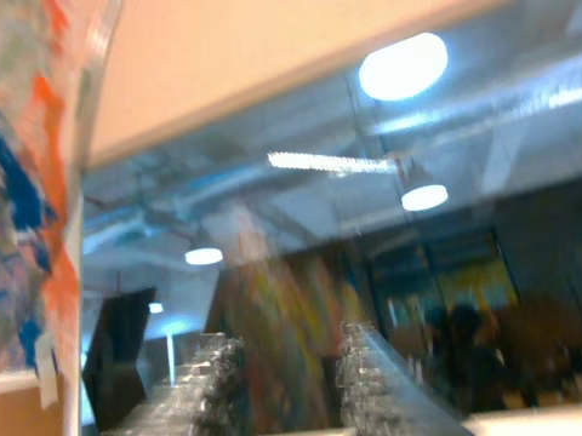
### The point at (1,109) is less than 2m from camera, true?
yes

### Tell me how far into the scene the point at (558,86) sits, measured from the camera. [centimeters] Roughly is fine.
183cm

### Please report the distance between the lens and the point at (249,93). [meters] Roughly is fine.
1.18m

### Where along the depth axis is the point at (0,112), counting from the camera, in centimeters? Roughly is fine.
111cm

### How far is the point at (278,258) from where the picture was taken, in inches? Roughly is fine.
95in

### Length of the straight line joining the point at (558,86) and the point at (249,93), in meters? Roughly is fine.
1.51m

